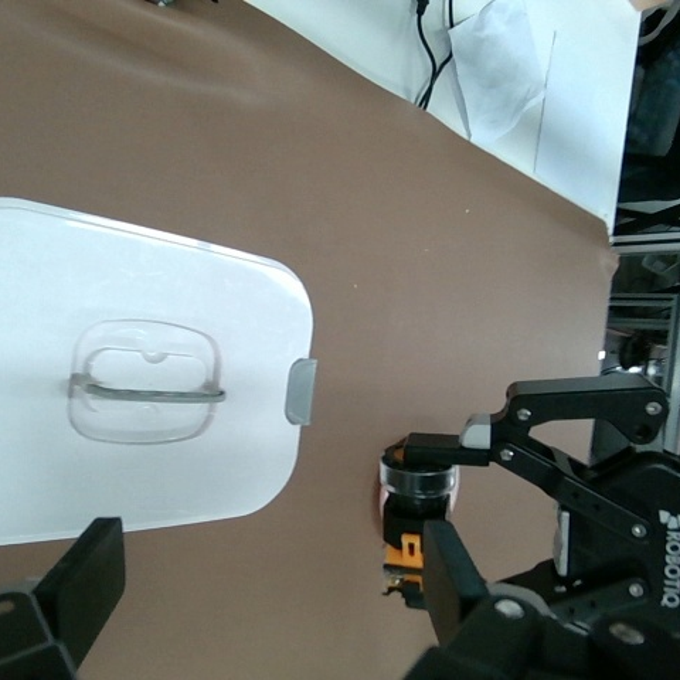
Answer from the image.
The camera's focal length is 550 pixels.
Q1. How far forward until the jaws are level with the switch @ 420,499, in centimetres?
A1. 12.6 cm

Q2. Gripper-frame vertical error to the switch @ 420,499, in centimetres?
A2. 3.1 cm down

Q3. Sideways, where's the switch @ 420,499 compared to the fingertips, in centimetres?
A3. 7.0 cm right

